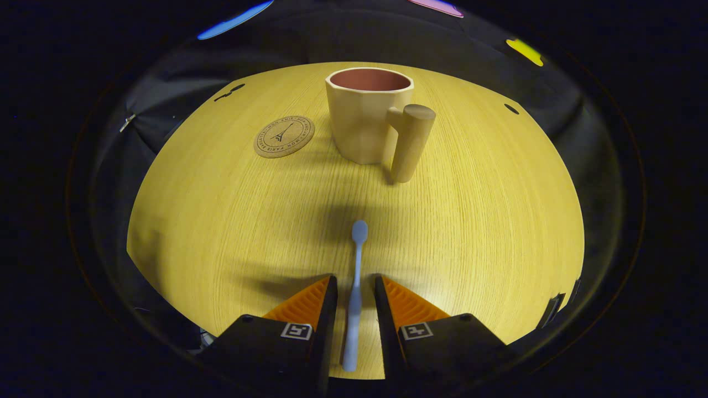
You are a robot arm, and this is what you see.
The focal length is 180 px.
**Question:** I need the actual distance from the toothbrush at pixel [354, 287] to the round coaster at pixel [284, 136], not the on-screen one. I need it in cm. Use a full sentence.
**Answer:** The Euclidean distance from the toothbrush at pixel [354, 287] to the round coaster at pixel [284, 136] measures 22.3 centimetres.

**Question:** The cup at pixel [362, 119] or the round coaster at pixel [284, 136], farther from camera? Use a full sentence.
**Answer:** For the cup at pixel [362, 119] versus the round coaster at pixel [284, 136], the deeper object is the round coaster.

**Question:** From the camera's viewpoint, is the toothbrush at pixel [354, 287] closer in than the spot at pixel [451, 158]?
**Answer:** Yes

